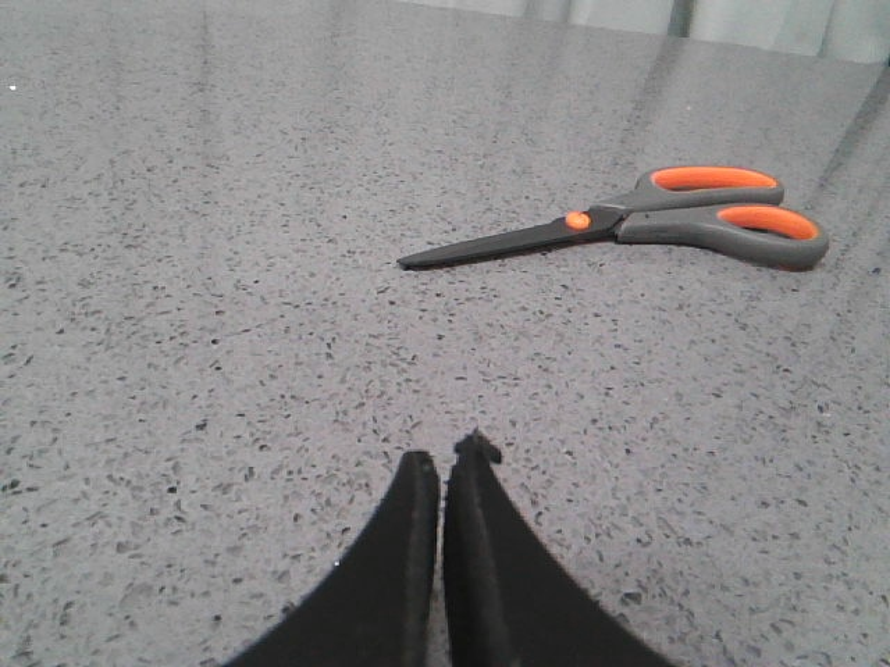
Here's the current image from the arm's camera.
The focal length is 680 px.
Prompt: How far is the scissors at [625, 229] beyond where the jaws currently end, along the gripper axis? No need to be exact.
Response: 18 cm

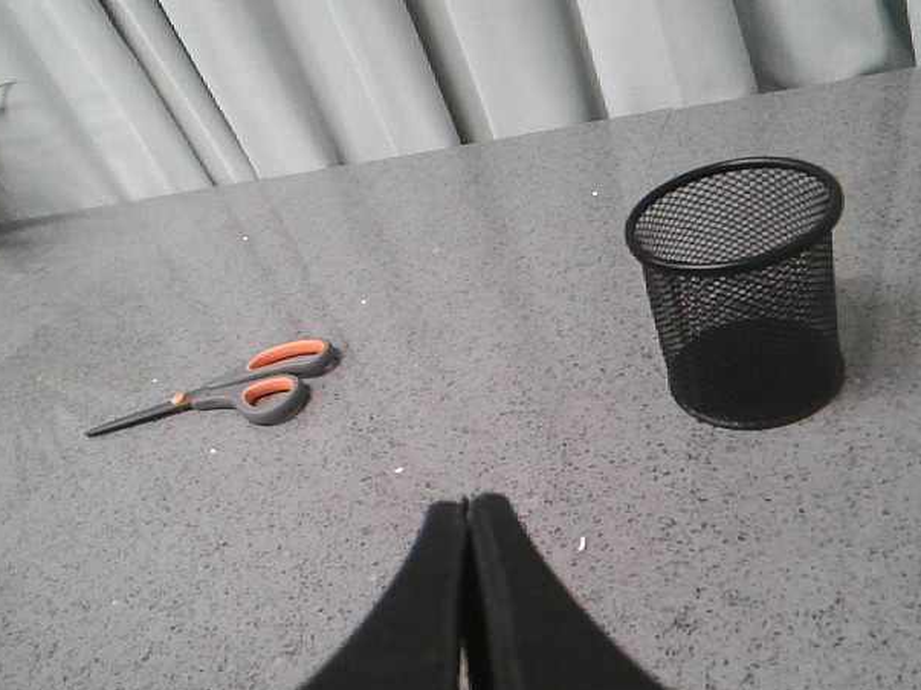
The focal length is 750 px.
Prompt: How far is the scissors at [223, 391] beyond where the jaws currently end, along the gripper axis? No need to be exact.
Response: 39 cm

